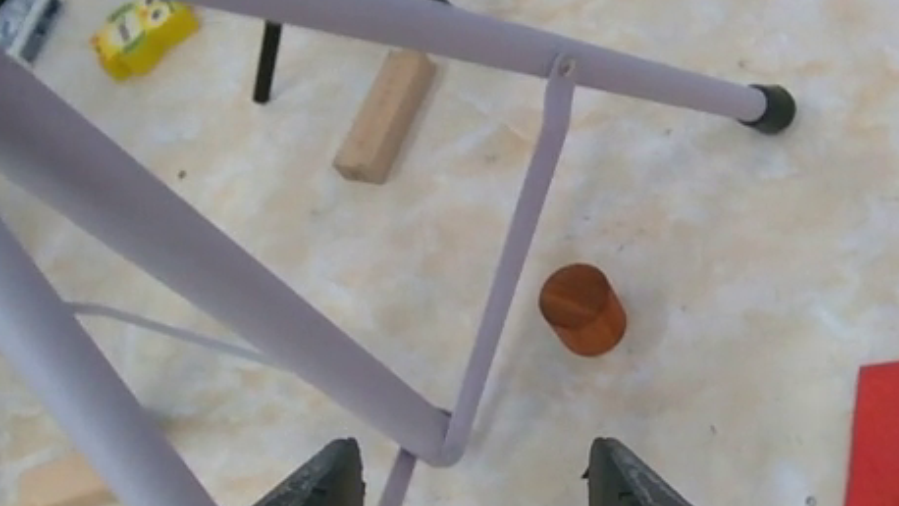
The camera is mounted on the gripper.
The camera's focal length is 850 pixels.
(1) If the tan wooden block at x=371, y=148 is going to bump into the brown cylinder at x=580, y=304 by moving sideways, it has to move which way in the picture, left or right?
Solution: right
(2) If the picture loses rows of pixels from its bottom, does the tan wooden block at x=371, y=148 outlast the brown cylinder at x=580, y=304?
Solution: yes
(3) If the tan wooden block at x=371, y=148 tows the brown cylinder at x=580, y=304 behind it, which way is the pair heading in the image, left or right?
Solution: left
(4) Suppose the gripper picks items starting from the bottom of the frame and working up. Which of the tan wooden block at x=371, y=148 or the brown cylinder at x=580, y=304 does it pick first?
Solution: the brown cylinder
